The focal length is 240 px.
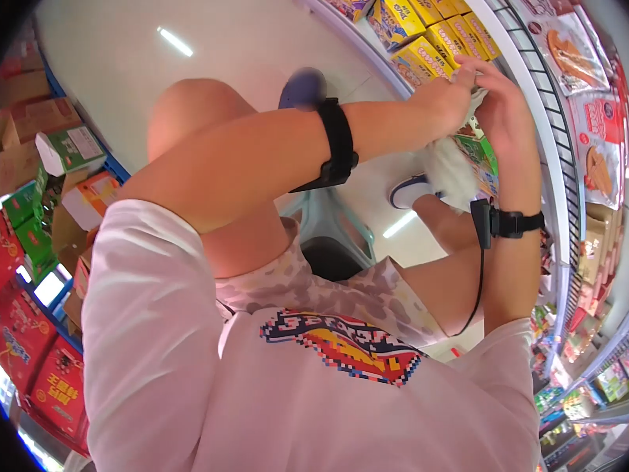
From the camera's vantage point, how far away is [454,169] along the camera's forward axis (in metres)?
0.255

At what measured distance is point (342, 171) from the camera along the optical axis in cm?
20.6

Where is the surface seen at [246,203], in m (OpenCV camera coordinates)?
(-0.054, -0.025, 0.184)

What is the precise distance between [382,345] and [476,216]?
224mm

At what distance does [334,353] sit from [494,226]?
270mm

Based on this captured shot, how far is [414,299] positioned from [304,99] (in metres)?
0.597

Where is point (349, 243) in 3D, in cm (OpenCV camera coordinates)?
(8.6, 1.7, 58.8)

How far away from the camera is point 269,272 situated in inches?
13.02

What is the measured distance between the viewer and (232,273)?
283 millimetres

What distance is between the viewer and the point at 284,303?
37.5cm

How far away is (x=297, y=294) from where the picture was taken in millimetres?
398

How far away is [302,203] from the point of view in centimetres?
70.0

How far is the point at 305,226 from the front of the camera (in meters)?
0.601

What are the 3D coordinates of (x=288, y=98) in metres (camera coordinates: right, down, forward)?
(-0.079, -0.398, 0.619)

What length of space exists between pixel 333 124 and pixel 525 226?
272 mm

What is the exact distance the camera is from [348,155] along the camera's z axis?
7.49 inches
